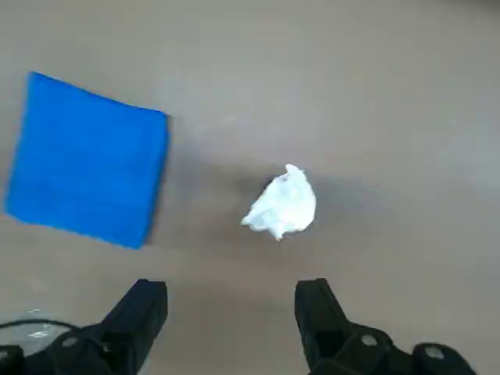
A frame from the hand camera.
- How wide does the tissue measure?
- 74 mm
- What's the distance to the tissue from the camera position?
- 396 mm
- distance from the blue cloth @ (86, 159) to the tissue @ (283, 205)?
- 257 mm
